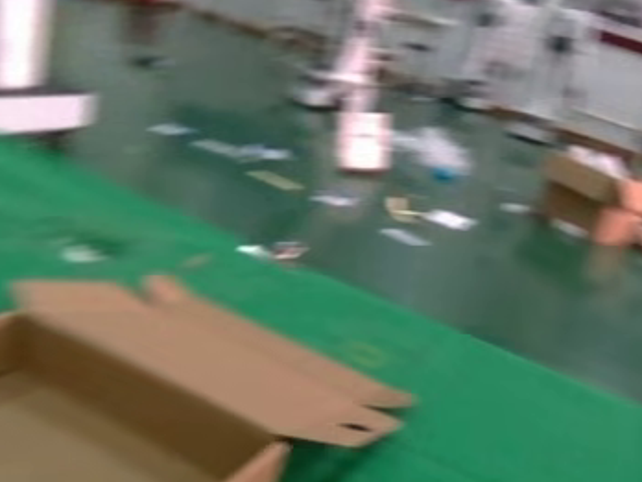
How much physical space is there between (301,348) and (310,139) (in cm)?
431.6

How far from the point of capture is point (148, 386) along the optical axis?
54.1 cm

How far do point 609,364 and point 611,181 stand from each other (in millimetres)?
1872

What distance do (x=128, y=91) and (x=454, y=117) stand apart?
258.5 centimetres

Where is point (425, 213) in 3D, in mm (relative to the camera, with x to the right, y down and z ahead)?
(595, -153, 4097)

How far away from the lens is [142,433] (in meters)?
0.549

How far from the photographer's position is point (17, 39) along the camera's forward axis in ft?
10.232

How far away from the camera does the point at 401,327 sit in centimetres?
83.8

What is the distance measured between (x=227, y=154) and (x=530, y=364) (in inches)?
141.06

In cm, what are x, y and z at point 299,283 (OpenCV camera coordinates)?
(-2.4, 5.3, 89.2)

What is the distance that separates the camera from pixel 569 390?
2.564ft

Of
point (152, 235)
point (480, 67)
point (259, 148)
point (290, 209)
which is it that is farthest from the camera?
point (480, 67)

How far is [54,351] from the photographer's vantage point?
0.578m

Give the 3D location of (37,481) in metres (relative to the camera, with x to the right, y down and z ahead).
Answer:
(-0.184, 0.157, 0.484)

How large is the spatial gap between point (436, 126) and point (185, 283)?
17.054 ft

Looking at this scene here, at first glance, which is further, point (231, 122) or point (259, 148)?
point (231, 122)

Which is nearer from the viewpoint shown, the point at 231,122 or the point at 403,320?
the point at 403,320

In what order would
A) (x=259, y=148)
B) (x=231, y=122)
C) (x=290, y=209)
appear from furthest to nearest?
(x=231, y=122) > (x=259, y=148) > (x=290, y=209)

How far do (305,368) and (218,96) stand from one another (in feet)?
16.214

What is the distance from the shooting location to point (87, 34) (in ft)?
20.676

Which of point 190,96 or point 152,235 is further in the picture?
point 190,96

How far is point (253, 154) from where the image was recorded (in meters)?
4.396

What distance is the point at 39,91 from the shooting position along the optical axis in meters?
3.221
